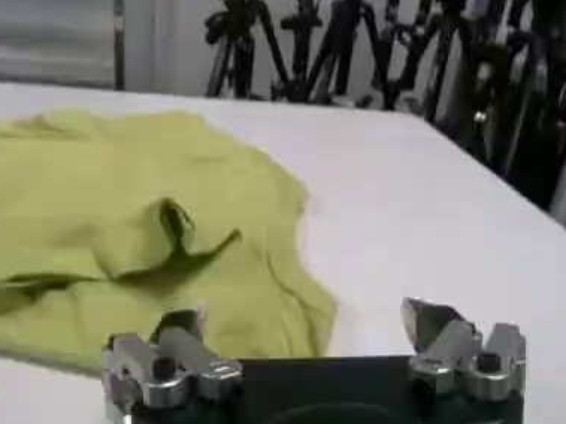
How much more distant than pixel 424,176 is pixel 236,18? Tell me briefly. About 59.9 centimetres further away.
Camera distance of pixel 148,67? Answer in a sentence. Pixel 148,67 sits about 149.3 centimetres away.
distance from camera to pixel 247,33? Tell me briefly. 107.6 centimetres.
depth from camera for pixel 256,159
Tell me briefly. Estimated at 44.9 centimetres.
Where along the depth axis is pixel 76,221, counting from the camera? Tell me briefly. Roughly 29.7 centimetres.
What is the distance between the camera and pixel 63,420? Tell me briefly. Roughly 19.3 centimetres from the viewpoint.
